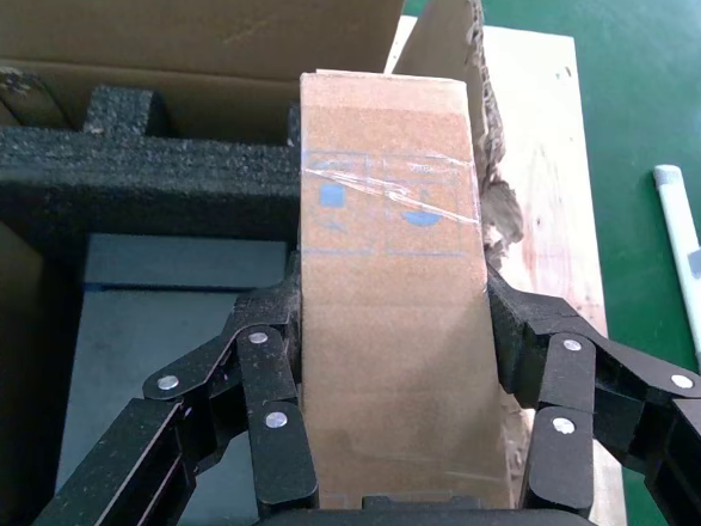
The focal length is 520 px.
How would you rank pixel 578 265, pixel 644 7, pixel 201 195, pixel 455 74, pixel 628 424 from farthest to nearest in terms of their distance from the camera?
pixel 644 7, pixel 578 265, pixel 201 195, pixel 455 74, pixel 628 424

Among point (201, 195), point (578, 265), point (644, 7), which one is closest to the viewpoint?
point (201, 195)

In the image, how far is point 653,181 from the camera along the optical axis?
4.014ft

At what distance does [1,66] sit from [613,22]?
1.401m

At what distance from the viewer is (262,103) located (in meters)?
0.383

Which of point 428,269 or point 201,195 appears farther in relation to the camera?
point 201,195

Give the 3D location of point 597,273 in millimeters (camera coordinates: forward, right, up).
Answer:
(1043, 501, -21)

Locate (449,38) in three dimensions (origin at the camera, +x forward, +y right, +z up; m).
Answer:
(0.246, 0.047, 0.106)

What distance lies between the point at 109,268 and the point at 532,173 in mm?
901

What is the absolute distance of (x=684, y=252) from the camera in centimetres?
116.4

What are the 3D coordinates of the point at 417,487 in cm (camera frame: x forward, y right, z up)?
(12.8, 1.7, -5.5)

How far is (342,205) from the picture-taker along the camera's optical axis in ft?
0.490

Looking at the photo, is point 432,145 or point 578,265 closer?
point 432,145

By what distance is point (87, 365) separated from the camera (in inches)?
15.11

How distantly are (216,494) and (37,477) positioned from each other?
0.163m

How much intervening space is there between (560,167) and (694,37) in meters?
0.667

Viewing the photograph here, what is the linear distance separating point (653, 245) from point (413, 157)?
1.232 m

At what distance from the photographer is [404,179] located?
0.154 meters

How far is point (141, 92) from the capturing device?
356 mm

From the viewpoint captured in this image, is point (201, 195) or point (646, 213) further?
point (646, 213)

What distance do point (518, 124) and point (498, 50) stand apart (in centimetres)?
17.7

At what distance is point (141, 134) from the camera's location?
0.347 m

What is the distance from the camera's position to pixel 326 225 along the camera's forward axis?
14.7 centimetres
